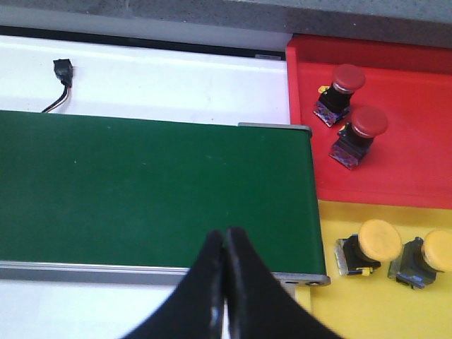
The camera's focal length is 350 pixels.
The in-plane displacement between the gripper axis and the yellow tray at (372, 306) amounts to 5.5 inches to the right and 7.2 inches down.
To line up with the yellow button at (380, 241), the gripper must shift right.
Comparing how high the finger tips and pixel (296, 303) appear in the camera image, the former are higher.
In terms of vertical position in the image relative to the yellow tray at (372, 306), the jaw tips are further up.
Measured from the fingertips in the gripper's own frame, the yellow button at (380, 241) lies 5.1 inches to the right, 3.9 inches down and 6.3 inches forward.
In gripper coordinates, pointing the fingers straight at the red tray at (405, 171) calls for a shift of 8.4 inches to the right and 3.5 inches down.
